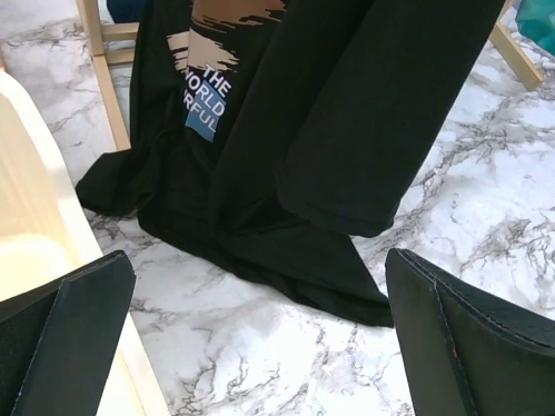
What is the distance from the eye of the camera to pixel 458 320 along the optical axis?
0.09 meters

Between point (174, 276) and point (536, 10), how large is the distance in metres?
0.36

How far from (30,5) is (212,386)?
0.47 meters

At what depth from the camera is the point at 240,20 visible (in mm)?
336

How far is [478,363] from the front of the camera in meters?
0.08

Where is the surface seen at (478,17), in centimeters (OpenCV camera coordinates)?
(9.9, -9.4, 21.2)

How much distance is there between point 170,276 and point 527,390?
0.35m

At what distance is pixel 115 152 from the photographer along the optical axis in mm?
412

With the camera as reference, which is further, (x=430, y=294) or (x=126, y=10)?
(x=126, y=10)

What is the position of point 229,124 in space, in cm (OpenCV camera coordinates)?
(-4.2, -7.4, 38.4)

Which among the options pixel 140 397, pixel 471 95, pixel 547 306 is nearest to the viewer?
pixel 140 397

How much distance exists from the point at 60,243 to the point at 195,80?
180mm

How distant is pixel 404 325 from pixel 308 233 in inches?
11.68

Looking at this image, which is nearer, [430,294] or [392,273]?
[430,294]

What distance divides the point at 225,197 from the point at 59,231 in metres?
0.13

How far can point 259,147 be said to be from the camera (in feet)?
1.04

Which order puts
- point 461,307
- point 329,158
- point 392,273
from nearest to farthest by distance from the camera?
1. point 461,307
2. point 392,273
3. point 329,158

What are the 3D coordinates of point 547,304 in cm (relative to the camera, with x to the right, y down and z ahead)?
(30.0, 10.7, 47.7)

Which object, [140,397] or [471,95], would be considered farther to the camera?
[471,95]

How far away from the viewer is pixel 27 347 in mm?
87

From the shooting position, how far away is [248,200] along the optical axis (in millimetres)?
368

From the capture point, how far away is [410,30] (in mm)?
210

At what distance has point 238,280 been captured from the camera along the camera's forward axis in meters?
0.41
